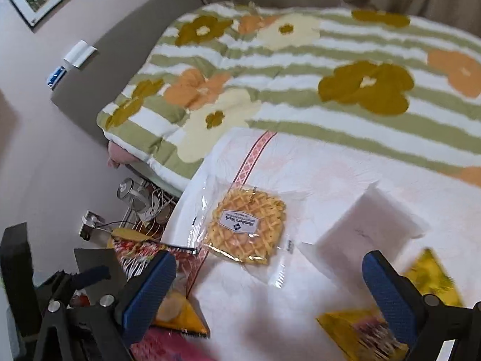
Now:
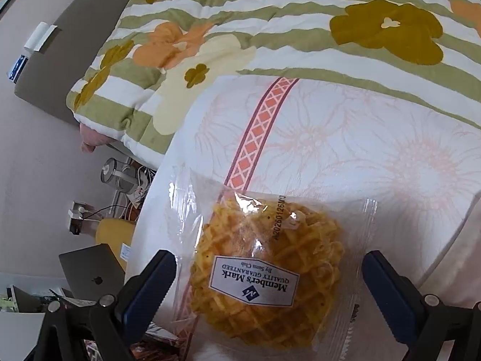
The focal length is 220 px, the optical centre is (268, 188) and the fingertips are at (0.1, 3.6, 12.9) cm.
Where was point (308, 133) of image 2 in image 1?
[275, 161]
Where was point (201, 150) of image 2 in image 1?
[220, 167]
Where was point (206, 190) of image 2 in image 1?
[222, 187]
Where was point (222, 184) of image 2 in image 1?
[230, 185]
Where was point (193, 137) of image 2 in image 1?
[216, 161]
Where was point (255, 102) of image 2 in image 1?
[251, 145]
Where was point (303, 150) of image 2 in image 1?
[272, 169]
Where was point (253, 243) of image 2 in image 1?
[240, 205]
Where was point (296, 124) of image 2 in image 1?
[270, 156]
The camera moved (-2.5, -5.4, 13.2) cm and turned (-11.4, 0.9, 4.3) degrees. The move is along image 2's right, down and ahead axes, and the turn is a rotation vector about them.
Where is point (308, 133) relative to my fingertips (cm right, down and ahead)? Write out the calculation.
Same point in image 1: (275, 161)
Lens distortion: small
Corrected for the turn = (275, 161) rotated by (11.4, -0.9, -4.3) degrees = (268, 115)
Shift in x = 268 - 308 = -40 px
Pixels from centre = 268 - 268 = 0 px
Depth = (focal length * move right - pixels from centre * move ahead) / shift = (220 * (-2.5) - 0 * 13.2) / (-40) = (-550 - 0) / (-40) = -550 / (-40) = 13.8 cm
Right of the camera ~ 2.6 cm
Down from the camera ~ -3.6 cm
Offset = (right, down, depth) - fingertips = (2.6, -3.6, 13.8) - (0.1, 3.6, 12.9) = (2.5, -7.2, 0.9) cm
Between the fingers? no
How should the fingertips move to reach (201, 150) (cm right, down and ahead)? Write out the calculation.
Same point in image 1: (220, 167)
Lens distortion: too large to triangulate
Depth ~ 16.2 cm
Right of the camera ~ -5.1 cm
Down from the camera ~ -3.0 cm
Offset = (right, down, depth) - fingertips = (-5.1, -3.0, 16.2) - (0.1, 3.6, 12.9) = (-5.2, -6.6, 3.3) cm
Between the fingers? no
